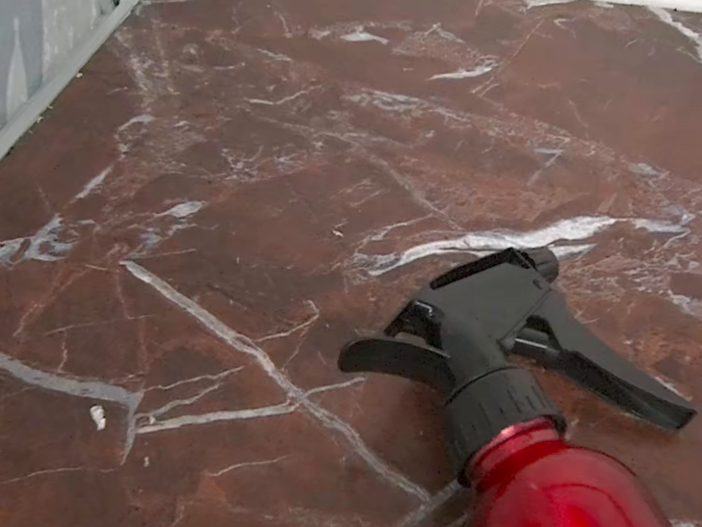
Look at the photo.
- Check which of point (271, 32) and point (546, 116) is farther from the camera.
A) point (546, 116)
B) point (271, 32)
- B) point (271, 32)
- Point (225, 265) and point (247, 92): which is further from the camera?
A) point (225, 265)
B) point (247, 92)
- B) point (247, 92)
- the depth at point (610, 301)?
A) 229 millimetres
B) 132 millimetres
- A) 229 millimetres
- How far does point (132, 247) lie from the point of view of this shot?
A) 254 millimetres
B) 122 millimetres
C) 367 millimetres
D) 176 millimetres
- A) 254 millimetres
